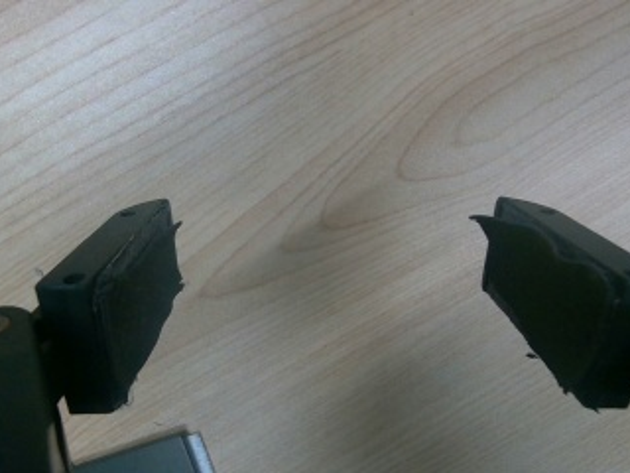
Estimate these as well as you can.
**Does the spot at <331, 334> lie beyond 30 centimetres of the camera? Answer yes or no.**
No

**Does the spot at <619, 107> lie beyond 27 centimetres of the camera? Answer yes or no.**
No

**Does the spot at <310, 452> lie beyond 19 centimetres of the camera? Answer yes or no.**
No

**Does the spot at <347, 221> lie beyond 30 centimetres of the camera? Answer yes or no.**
No

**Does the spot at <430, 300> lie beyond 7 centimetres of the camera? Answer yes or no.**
Yes

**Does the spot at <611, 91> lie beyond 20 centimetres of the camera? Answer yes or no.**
No

